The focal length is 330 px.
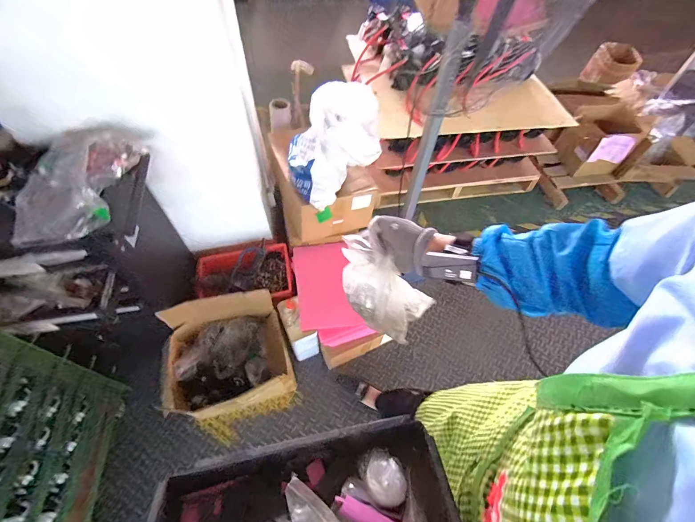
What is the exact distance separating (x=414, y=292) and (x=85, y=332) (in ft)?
4.294

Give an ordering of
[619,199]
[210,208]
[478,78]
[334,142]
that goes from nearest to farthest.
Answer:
[334,142], [210,208], [478,78], [619,199]

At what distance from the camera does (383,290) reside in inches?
25.49

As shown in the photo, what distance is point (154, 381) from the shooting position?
4.472ft

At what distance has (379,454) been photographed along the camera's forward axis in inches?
17.42

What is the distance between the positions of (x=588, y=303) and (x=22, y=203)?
1145 millimetres

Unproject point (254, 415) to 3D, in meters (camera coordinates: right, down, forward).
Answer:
(-0.368, 0.611, 1.295)

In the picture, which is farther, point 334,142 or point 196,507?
point 334,142

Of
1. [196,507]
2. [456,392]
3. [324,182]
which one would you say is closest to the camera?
[196,507]

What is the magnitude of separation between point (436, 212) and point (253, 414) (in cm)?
136.1

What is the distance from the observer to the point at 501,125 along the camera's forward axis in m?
1.527

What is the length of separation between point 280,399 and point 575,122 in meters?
1.854

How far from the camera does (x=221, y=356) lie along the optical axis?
4.158ft

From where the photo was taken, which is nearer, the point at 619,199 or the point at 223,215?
the point at 223,215

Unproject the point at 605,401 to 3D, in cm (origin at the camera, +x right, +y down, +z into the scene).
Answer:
(15.3, 8.3, 19.4)

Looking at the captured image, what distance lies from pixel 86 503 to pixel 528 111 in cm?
230.0

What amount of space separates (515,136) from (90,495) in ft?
7.470

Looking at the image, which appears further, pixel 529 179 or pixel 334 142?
pixel 529 179

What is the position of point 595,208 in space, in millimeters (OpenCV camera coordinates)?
(1470, -312, 1935)

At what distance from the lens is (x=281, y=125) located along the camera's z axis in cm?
156.6

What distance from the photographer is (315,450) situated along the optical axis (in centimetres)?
45.3

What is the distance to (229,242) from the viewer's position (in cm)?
141.3

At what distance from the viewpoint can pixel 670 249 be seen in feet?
0.856
